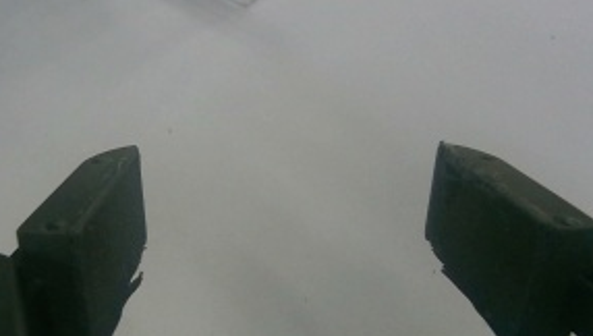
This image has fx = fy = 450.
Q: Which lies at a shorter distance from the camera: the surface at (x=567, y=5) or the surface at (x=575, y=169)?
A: The surface at (x=575, y=169).
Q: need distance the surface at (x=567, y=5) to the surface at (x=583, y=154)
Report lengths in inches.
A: 3.9 in.
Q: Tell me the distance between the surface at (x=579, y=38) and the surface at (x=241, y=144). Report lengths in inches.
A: 7.2 in.
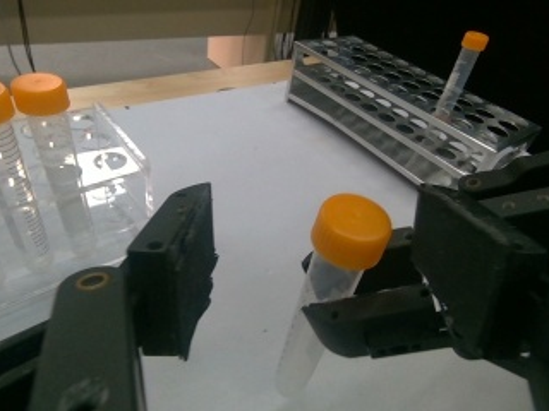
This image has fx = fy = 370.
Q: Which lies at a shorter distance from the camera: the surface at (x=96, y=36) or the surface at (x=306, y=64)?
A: The surface at (x=306, y=64).
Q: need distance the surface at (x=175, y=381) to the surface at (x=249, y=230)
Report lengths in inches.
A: 4.8 in.
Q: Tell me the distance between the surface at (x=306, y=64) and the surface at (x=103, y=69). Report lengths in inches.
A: 72.9 in.
